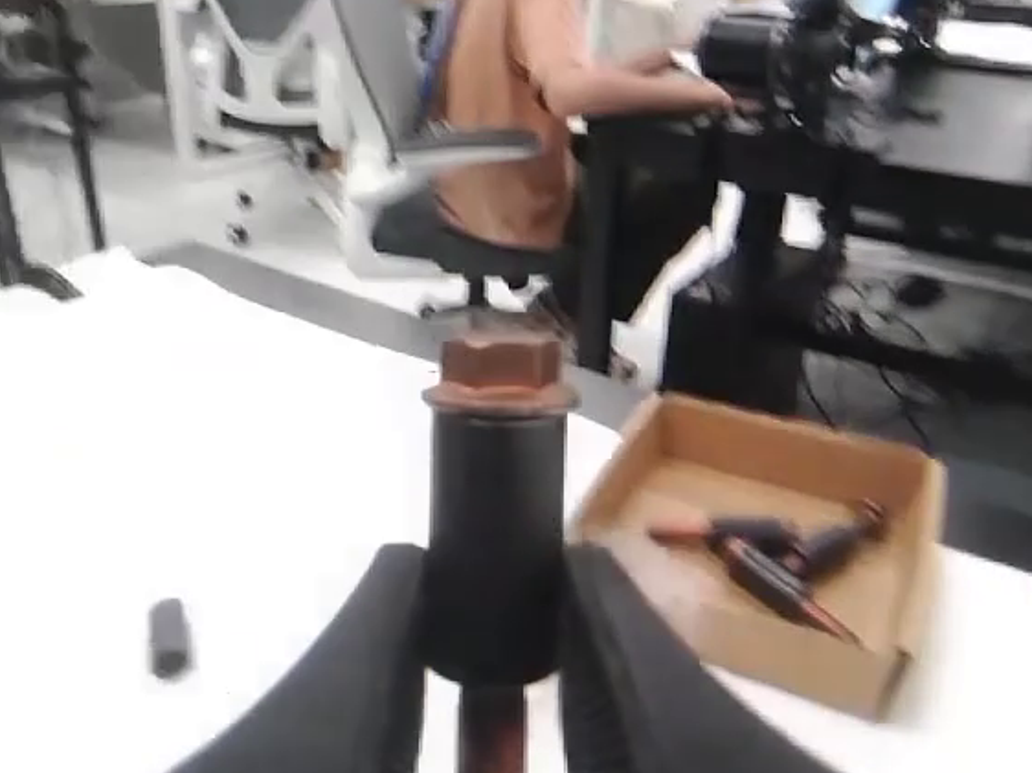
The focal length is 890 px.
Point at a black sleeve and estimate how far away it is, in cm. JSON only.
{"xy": [494, 509], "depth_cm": 10.9}
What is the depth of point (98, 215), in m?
2.18
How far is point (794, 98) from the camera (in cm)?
122.2
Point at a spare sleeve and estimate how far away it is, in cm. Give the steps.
Position in the image: (169, 636)
Endpoints: (170, 599), (170, 678)
Size in pixels = 678 - 599 = 79 px
Physical size ≈ 3.3 cm
Depth = focal length × physical size / size in pixels = 890 × 3.3 / 79 = 37.2 cm
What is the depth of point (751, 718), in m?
0.08
